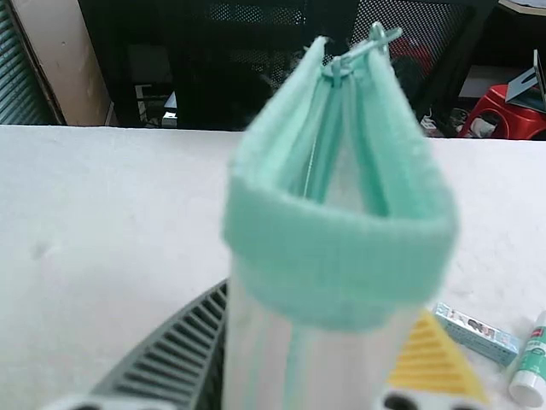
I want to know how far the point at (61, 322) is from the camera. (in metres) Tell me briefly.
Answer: In camera coordinates, the point at (61, 322) has a depth of 0.264m.
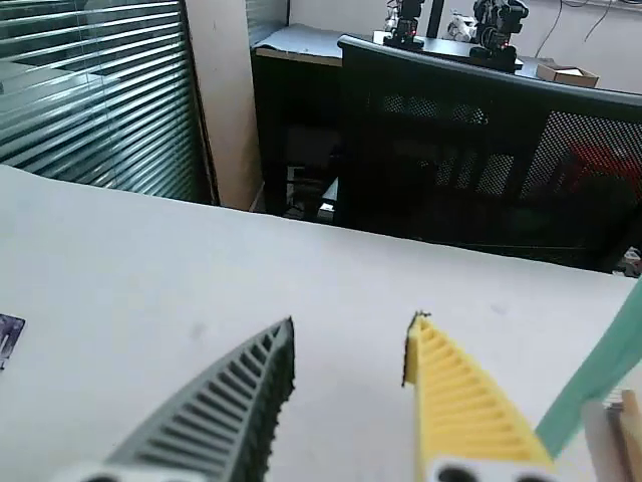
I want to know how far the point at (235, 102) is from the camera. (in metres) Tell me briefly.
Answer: In camera coordinates, the point at (235, 102) has a depth of 1.147m.
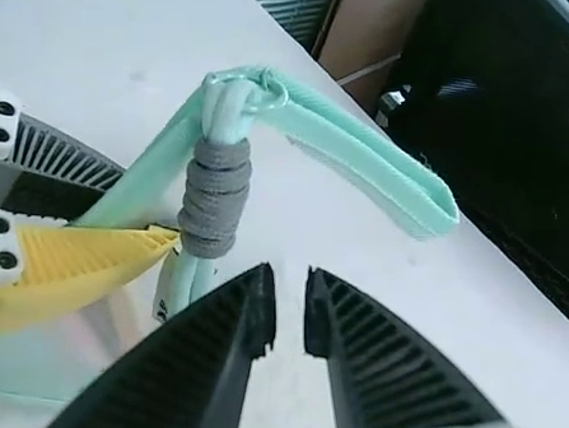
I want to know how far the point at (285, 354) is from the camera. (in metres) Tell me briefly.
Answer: In camera coordinates, the point at (285, 354) has a depth of 0.380m.
